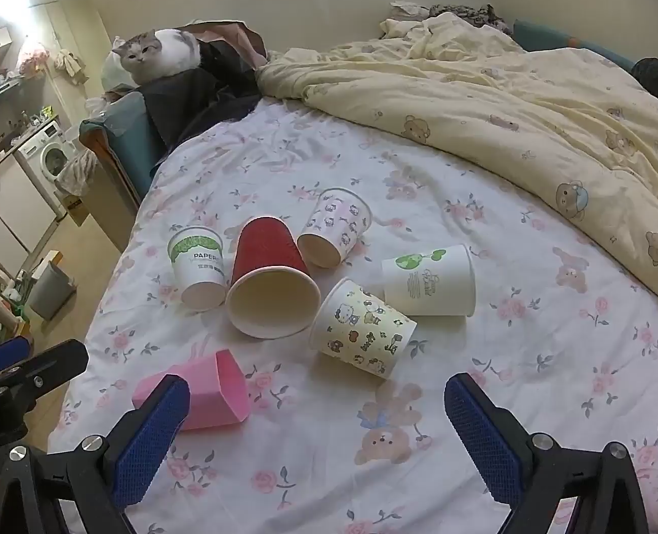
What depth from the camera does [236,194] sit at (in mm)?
488

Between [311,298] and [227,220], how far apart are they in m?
0.23

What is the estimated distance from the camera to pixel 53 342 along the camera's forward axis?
98.5cm

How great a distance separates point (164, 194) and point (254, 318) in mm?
382

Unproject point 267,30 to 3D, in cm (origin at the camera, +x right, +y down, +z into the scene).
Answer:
(-28.1, -116.4, 117.6)

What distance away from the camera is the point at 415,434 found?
212 millimetres

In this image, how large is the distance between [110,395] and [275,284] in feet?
0.74

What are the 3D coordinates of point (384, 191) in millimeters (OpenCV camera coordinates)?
(81, -110, 441)

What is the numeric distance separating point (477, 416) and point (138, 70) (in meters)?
0.97

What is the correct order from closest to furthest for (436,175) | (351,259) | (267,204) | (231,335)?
(231,335) < (351,259) < (436,175) < (267,204)

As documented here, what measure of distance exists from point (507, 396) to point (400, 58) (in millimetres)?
1169

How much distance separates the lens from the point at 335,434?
0.22 m

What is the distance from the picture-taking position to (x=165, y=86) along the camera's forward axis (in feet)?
2.10

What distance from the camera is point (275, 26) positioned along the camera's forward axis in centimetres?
117.7

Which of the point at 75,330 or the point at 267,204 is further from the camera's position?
the point at 75,330

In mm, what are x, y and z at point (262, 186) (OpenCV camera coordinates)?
(-109, -133, 496)

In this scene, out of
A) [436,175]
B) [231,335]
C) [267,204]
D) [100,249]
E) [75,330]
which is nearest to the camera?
[231,335]

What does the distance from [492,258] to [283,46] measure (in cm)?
142.3

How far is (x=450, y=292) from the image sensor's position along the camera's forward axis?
0.25 metres

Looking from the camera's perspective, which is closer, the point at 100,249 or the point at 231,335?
the point at 231,335

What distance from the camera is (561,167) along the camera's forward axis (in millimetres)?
316

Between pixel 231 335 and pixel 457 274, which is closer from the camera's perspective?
pixel 457 274

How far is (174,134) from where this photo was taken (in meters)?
0.66
